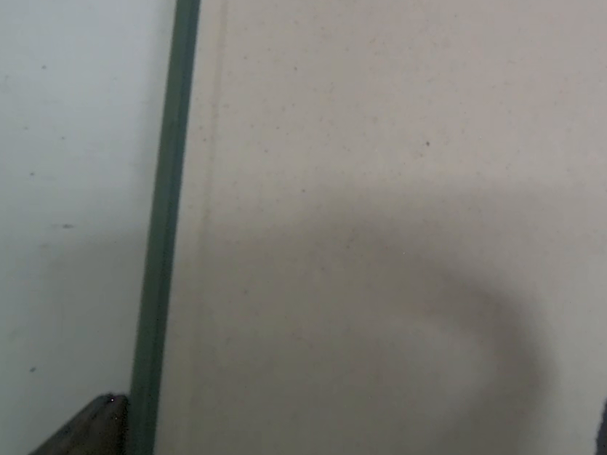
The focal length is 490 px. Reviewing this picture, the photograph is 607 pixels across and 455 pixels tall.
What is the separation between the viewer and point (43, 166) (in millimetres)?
108

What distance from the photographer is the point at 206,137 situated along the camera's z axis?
0.111m

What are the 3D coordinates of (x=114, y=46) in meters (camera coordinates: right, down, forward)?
(-0.041, -0.038, 0.109)

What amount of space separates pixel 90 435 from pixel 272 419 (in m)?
0.034

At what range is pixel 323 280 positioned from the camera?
11.3cm

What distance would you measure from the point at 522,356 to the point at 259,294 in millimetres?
60

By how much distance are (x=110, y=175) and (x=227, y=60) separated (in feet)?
0.111

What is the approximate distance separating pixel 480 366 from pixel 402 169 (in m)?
0.045

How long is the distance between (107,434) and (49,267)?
0.104 feet

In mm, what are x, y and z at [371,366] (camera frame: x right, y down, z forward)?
(16, 27, 112)

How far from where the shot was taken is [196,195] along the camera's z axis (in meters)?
0.111

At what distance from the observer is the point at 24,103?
10.8 cm

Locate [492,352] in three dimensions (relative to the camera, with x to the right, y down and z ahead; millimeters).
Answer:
(43, 26, 111)

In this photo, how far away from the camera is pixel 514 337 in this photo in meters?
0.111

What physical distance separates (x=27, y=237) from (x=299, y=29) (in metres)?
0.069

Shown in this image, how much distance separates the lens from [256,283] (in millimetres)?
112

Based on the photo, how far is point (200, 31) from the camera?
0.364ft

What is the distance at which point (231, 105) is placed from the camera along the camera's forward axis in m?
0.111
